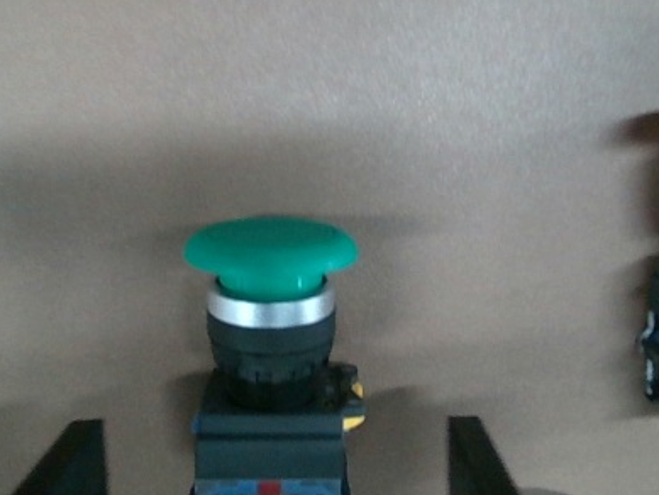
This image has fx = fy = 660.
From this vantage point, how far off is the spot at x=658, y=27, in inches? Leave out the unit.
6.3
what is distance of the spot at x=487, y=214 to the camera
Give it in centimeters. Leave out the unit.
16.6
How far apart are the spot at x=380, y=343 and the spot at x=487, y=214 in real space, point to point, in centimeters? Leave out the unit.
4.3
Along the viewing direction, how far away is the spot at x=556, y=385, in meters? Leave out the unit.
0.175
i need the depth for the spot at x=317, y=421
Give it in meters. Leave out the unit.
0.146
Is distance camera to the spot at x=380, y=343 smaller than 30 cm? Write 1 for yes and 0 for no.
1
